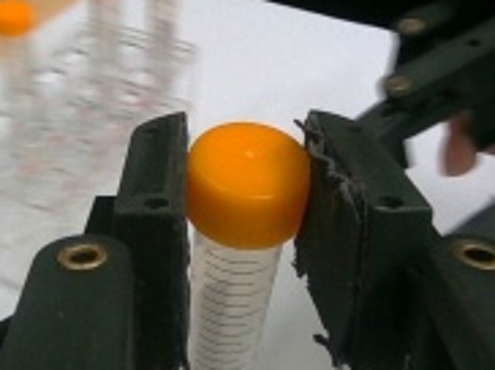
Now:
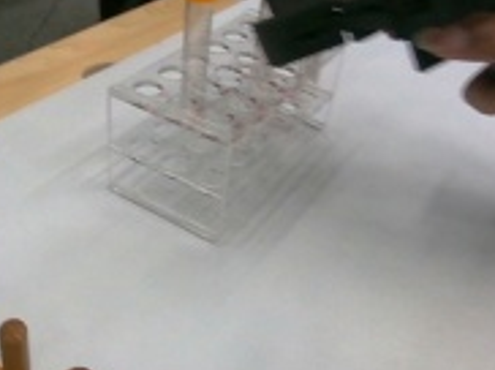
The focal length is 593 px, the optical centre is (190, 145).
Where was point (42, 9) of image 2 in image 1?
out of view
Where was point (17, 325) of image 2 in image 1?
out of view
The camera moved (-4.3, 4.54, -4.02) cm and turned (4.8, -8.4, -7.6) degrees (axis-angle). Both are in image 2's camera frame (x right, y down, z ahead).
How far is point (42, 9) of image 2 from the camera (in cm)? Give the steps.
Same point in image 1: out of view, so can't triangulate
Depth by eye ≈ 216.3 cm
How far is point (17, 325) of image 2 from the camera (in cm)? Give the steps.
Same point in image 1: out of view, so can't triangulate
Depth by eye ≈ 19.6 cm
